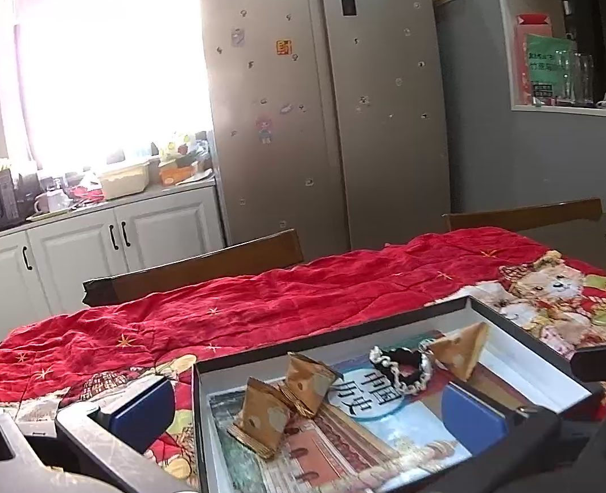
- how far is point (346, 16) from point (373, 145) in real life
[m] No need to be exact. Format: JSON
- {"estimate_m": 0.5}
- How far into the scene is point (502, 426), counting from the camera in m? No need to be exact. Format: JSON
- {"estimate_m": 0.1}
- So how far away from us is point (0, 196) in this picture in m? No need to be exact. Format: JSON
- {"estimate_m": 1.6}
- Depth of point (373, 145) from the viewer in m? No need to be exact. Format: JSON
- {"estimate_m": 1.6}
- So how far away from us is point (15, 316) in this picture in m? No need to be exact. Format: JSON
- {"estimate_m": 1.7}
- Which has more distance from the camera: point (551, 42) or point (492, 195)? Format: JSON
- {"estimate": "point (492, 195)"}
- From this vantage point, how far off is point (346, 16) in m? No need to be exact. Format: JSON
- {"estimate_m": 1.4}
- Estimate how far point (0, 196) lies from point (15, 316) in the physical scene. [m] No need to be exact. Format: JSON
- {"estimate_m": 0.6}
